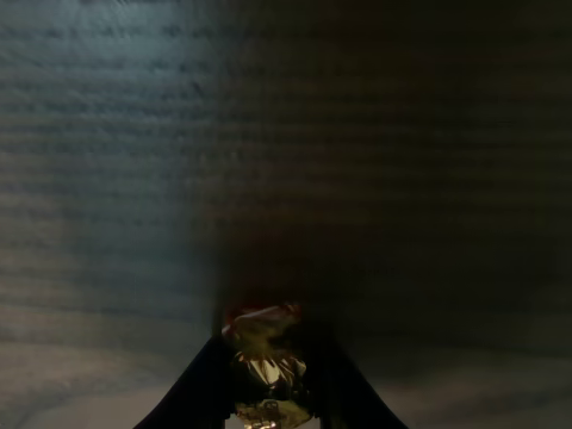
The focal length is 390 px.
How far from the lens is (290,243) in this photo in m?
0.08

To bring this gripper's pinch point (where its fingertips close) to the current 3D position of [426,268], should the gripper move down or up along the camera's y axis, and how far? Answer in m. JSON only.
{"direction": "up", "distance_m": 0.020}

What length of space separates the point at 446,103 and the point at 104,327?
0.09 metres

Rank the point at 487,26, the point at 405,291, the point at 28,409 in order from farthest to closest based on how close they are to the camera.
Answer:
the point at 28,409, the point at 405,291, the point at 487,26

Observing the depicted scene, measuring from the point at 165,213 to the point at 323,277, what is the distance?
0.04 metres

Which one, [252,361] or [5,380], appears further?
[5,380]

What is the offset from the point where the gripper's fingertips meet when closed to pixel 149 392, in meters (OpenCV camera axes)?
(-0.036, 0.017, 0.005)

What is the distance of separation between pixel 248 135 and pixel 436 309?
0.188 ft

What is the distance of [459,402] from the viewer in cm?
10.2

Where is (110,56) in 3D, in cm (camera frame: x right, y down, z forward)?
(-2.9, -2.6, 6.4)

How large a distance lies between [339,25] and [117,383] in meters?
0.10

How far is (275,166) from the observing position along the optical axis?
0.07 m

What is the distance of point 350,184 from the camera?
0.245 ft

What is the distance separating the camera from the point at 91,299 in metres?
0.09

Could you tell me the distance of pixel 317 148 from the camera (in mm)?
71

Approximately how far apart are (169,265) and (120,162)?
0.079 ft

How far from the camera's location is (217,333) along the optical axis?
9.2cm

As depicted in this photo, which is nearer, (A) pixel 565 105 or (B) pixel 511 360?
(A) pixel 565 105

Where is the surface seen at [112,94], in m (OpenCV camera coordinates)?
(-0.030, -0.021, 0.066)

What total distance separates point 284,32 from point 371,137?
0.076 feet

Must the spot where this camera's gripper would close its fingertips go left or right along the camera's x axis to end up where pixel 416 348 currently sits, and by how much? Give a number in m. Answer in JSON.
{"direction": "right", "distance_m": 0.033}

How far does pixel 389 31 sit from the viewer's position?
6.2 centimetres

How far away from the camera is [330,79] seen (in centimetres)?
6.6

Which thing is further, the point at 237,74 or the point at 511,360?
the point at 511,360

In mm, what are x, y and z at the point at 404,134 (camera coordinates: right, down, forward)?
(21, -14, 70)

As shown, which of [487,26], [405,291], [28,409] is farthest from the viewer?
[28,409]

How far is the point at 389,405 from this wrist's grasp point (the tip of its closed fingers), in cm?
3.5
